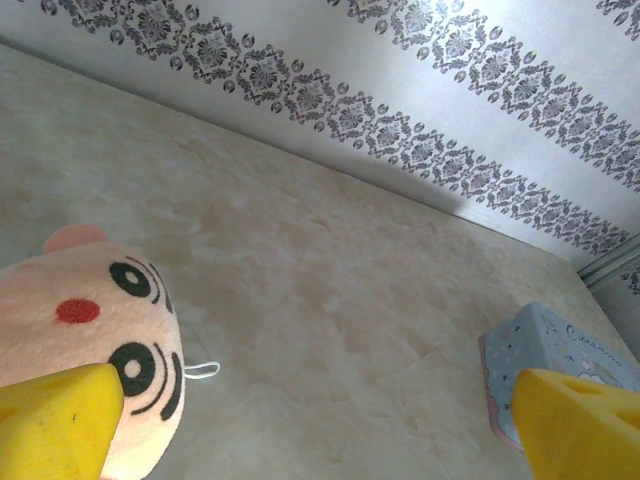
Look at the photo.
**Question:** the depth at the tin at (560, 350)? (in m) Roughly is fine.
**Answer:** 0.38 metres or so.

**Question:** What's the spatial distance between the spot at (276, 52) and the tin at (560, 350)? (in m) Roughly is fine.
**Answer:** The distance is about 0.42 metres.

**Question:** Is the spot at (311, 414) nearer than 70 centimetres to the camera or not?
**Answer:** Yes

